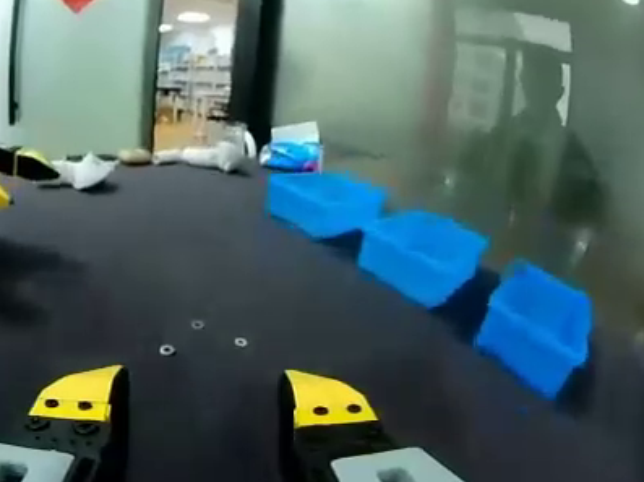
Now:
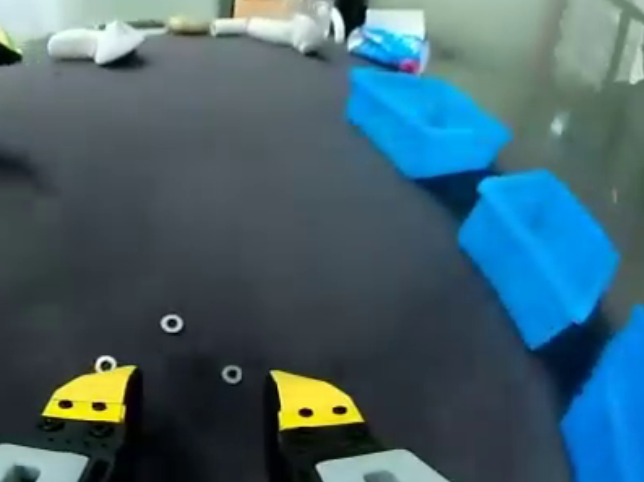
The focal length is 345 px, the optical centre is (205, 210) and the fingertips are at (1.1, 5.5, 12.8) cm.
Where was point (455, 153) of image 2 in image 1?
[349, 215]
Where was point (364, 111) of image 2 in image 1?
[277, 201]
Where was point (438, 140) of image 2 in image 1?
[335, 209]
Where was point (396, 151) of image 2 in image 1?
[305, 224]
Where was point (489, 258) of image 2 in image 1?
[382, 268]
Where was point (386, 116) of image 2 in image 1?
[294, 202]
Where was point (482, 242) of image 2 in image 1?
[374, 260]
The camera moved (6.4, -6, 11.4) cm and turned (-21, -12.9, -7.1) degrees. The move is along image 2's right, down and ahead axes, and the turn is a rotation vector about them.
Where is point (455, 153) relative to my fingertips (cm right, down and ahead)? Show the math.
Match in image 1: (349, 215)
Lens distortion: too large to triangulate
Depth by eye ≈ 24.5 cm
Right of the camera ≈ 22.2 cm
Down from the camera ≈ -5.1 cm
Offset = (right, down, depth) - fingertips = (22.2, -5.1, 24.5) - (1.1, 5.5, 12.8) = (21.1, -10.6, 11.7) cm
Would closing now pinch that exact spot? no
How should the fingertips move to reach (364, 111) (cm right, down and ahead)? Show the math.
Match in image 1: (277, 201)
Lens distortion: too large to triangulate
Depth by eye ≈ 29.3 cm
Right of the camera ≈ 15.0 cm
Down from the camera ≈ -9.4 cm
Offset = (right, down, depth) - fingertips = (15.0, -9.4, 29.3) - (1.1, 5.5, 12.8) = (13.9, -14.9, 16.5) cm
Would closing now pinch that exact spot? no
